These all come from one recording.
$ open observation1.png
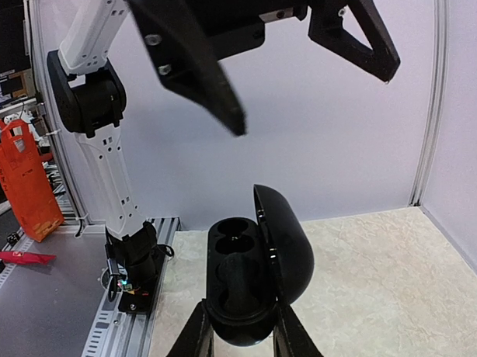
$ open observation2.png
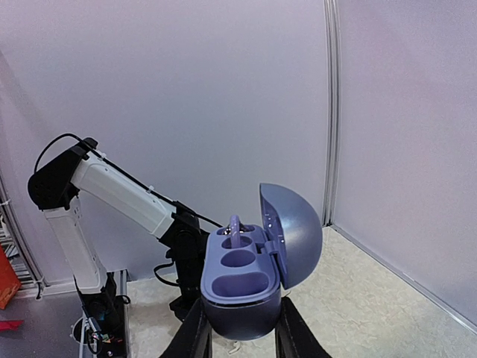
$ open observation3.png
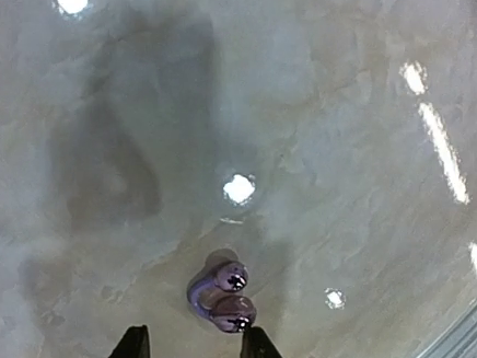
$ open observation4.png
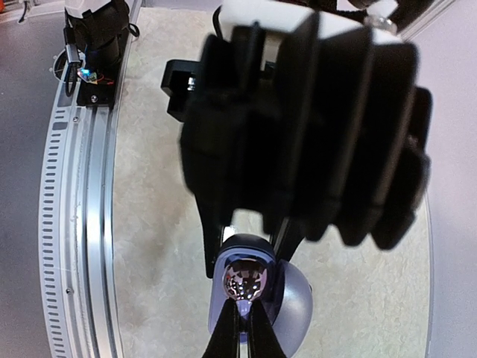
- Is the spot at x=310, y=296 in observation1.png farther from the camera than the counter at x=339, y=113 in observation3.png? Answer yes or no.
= Yes
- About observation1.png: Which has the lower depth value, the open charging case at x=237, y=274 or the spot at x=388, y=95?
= open charging case at x=237, y=274
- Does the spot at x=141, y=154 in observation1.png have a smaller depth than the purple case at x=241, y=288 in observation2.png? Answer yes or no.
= No
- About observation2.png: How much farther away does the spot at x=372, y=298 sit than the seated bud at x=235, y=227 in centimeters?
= 42.2
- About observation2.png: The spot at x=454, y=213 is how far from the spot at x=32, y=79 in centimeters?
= 106.1
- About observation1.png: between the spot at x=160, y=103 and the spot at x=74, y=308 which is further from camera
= spot at x=160, y=103
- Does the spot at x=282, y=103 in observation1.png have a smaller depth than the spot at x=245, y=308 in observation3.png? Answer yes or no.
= No
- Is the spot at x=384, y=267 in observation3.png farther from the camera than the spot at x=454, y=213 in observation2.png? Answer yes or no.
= No
